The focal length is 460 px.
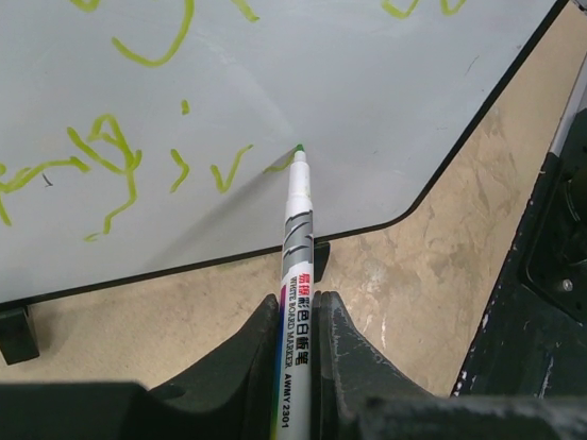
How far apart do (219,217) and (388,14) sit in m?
0.11

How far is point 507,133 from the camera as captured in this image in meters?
0.38

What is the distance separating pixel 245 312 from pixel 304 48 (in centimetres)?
16.5

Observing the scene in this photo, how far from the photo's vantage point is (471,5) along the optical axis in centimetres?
15.0

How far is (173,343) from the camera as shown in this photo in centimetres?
24.9

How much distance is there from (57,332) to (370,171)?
0.17 meters

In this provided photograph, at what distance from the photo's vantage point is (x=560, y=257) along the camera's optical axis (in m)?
0.34

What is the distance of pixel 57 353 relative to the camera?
232 millimetres

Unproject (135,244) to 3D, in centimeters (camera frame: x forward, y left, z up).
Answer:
(21.1, 7.0, -1.1)

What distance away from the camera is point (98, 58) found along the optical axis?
0.13 meters

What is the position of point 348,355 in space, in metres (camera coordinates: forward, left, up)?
(0.089, -0.011, -0.027)

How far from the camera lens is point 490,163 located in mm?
361

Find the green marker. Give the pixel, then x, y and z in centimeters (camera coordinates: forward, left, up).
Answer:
(298,232), at (15.1, -0.2, -0.4)

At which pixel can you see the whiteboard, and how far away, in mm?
(190,94), 148 mm

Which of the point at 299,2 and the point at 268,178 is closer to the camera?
the point at 299,2

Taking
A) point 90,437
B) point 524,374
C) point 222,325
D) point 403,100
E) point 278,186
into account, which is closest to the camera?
point 90,437

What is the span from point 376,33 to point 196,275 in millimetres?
169

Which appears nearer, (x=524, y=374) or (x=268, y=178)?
(x=268, y=178)

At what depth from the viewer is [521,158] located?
375mm
